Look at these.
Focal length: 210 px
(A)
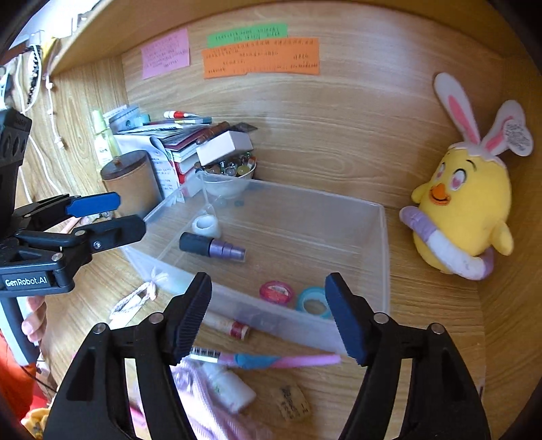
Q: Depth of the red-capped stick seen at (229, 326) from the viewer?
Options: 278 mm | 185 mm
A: 185 mm
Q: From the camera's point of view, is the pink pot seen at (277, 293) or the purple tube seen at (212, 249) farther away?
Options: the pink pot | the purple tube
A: the purple tube
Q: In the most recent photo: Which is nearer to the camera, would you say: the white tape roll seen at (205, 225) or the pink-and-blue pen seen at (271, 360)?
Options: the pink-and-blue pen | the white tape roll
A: the pink-and-blue pen
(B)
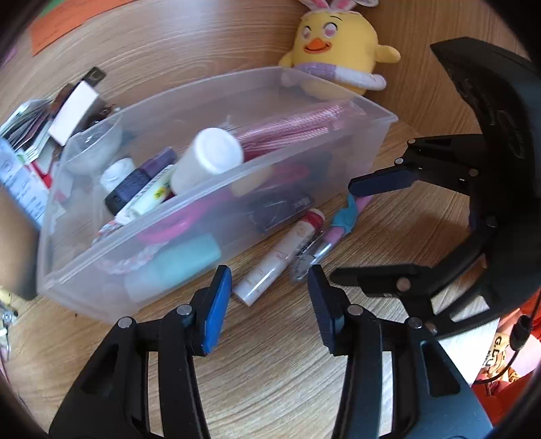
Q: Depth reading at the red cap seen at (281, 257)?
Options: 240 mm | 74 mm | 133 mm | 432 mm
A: 133 mm
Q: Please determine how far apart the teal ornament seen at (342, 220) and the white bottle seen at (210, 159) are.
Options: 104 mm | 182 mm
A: 104 mm
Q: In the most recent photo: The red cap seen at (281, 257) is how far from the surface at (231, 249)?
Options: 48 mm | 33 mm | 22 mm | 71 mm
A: 33 mm
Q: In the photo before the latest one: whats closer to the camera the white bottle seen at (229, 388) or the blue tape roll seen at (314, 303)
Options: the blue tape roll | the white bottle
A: the white bottle
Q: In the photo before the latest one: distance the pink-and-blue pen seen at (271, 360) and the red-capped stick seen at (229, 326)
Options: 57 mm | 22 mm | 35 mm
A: 57 mm
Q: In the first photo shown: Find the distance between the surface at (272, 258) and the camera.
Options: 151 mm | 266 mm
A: 266 mm
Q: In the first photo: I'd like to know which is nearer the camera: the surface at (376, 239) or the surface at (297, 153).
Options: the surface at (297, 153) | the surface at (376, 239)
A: the surface at (376, 239)
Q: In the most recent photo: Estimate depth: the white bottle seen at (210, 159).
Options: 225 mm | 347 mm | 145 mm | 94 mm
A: 94 mm
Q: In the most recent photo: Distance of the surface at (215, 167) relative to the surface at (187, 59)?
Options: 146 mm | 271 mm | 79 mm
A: 271 mm
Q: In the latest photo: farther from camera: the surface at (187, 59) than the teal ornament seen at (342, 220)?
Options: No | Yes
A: Yes
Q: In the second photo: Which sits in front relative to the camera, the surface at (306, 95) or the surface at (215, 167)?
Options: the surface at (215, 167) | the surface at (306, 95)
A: the surface at (215, 167)
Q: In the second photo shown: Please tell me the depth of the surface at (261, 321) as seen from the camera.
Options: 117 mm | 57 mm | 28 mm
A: 117 mm
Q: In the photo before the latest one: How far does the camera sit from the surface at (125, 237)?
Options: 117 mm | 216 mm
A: 117 mm
